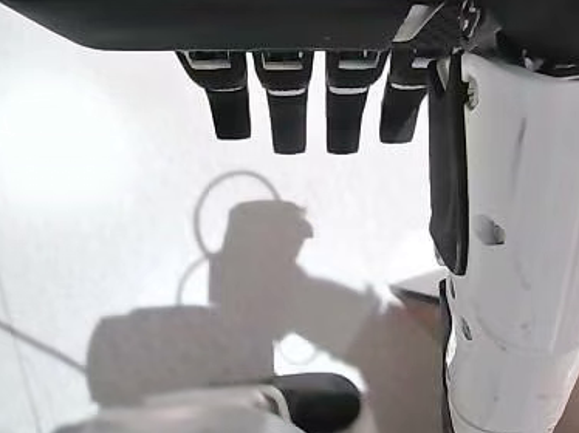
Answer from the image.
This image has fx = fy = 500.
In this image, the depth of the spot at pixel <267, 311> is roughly 21 inches.
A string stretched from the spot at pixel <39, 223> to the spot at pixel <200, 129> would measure 8 inches.
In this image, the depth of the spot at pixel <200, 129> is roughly 23 inches.
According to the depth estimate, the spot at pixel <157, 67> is 23 inches from the camera.
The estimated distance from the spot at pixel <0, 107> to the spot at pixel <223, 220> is 11 inches.
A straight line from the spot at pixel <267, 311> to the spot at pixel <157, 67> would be 12 inches long.
